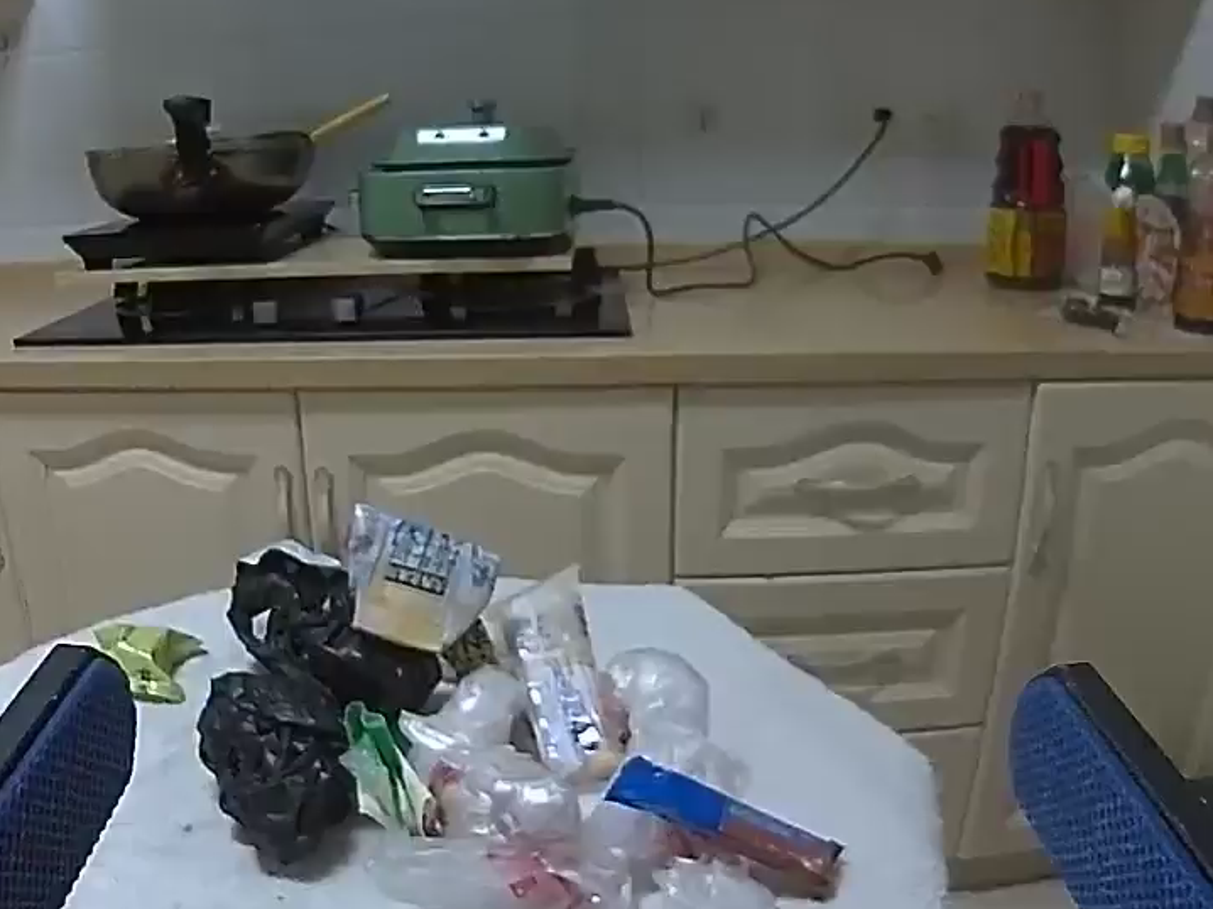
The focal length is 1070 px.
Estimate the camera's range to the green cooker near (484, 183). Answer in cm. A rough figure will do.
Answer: The depth is 113 cm.
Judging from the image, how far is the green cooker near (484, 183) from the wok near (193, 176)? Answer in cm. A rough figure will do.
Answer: roughly 35 cm
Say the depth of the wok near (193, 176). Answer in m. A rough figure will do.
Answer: Estimated at 1.19 m.
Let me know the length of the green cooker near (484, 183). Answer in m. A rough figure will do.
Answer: Around 0.24 m, longest side.
